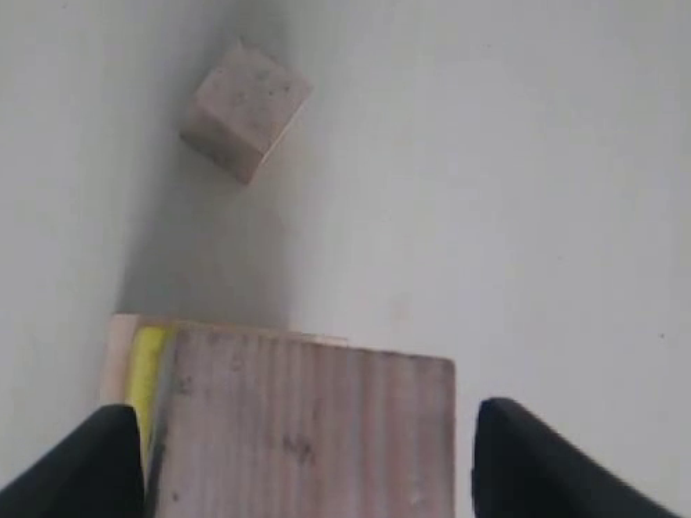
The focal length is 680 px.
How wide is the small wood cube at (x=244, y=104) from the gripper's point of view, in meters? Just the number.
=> 0.039
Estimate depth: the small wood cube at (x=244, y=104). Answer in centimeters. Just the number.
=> 29.0
